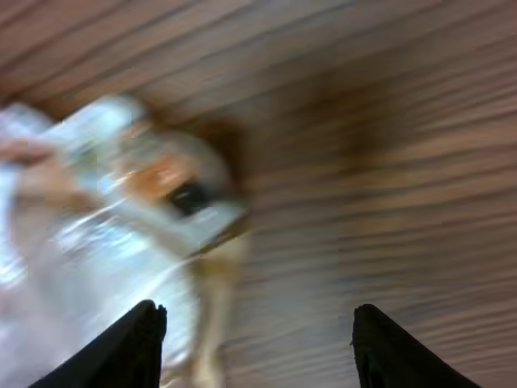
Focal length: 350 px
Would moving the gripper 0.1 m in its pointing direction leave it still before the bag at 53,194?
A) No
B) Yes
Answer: A
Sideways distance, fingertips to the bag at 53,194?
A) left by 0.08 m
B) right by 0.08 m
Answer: A
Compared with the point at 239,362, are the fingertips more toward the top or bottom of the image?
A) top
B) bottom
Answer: A
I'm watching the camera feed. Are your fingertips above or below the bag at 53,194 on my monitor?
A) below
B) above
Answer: A
